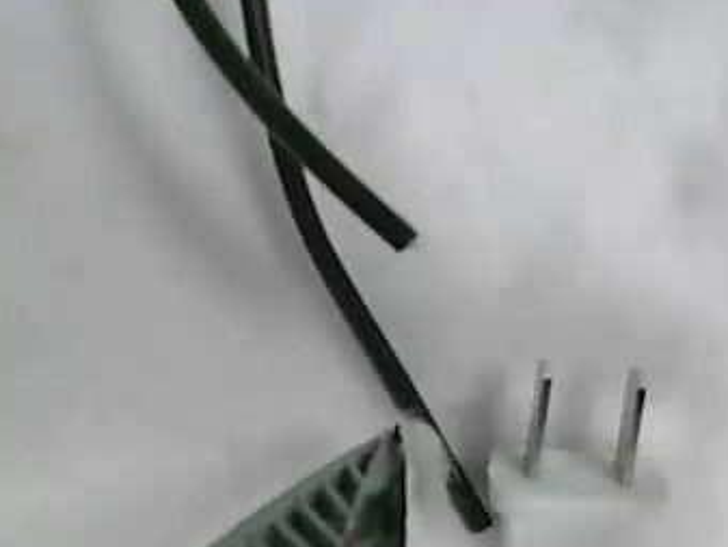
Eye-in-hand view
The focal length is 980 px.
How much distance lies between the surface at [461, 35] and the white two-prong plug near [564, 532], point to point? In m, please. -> 0.069
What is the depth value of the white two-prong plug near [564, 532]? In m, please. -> 0.135
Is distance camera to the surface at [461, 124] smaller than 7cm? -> no
